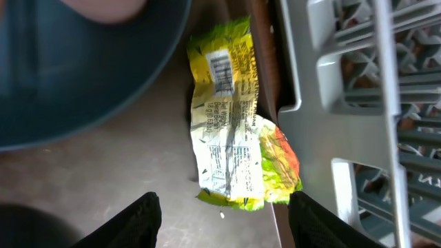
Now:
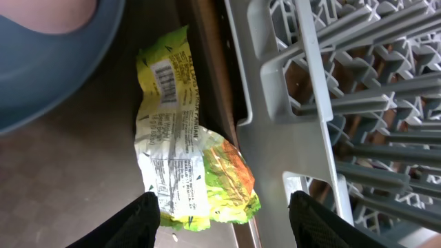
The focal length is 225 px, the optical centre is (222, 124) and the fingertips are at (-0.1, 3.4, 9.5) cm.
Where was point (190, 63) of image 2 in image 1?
[251, 54]
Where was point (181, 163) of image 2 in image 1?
[240, 150]
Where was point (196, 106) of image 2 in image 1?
[256, 96]
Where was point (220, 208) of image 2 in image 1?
[274, 190]
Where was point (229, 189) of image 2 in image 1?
[281, 173]
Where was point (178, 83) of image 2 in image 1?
[235, 73]
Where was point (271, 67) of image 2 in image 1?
[330, 59]
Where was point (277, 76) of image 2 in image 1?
[335, 67]
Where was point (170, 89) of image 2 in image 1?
[225, 79]
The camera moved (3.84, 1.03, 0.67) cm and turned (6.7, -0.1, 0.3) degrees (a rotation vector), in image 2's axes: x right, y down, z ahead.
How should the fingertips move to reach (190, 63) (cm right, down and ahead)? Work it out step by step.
In image 1: (251, 54)
Lens distortion: small
With the camera's turn undone = (251, 54) rotated by (-6.7, 0.1, -0.3) degrees = (250, 82)
Shift in x = 250 - 190 = 60 px
Pixels from centre = 250 - 222 = 28 px
Depth = (focal length · move right - pixels from centre · move ahead) / shift = (225 · 3.84 - 28 · 0.67) / 60 = (864 - 18.76) / 60 = 845.24 / 60 = 14.1 cm
Right of the camera = (x - centre x) · depth / focal length = (190 - 222) · 14.1 / 225 = -2.0 cm
Down from the camera = (y - centre y) · depth / focal length = (63 - 124) · 14.1 / 225 = -3.8 cm
Offset = (right, down, depth) - fingertips = (-2.0, -3.8, 14.1) - (-0.1, 3.4, 9.5) = (-1.9, -7.2, 4.6) cm
Between the fingers? no
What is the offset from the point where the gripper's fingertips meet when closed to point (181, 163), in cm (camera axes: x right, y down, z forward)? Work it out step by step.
In image 1: (240, 150)
Lens distortion: small
With the camera's turn undone = (240, 150) rotated by (-6.7, 0.1, -0.3) degrees = (241, 177)
Shift in x = 241 - 181 = 60 px
Pixels from centre = 241 - 222 = 19 px
Depth = (focal length · move right - pixels from centre · move ahead) / shift = (225 · 3.84 - 19 · 0.67) / 60 = (864 - 12.73) / 60 = 851.27 / 60 = 14.2 cm
Right of the camera = (x - centre x) · depth / focal length = (181 - 222) · 14.2 / 225 = -2.6 cm
Down from the camera = (y - centre y) · depth / focal length = (163 - 124) · 14.2 / 225 = 2.5 cm
Offset = (right, down, depth) - fingertips = (-2.6, 2.5, 14.2) - (-0.1, 3.4, 9.5) = (-2.5, -0.9, 4.7) cm
Between the fingers? no
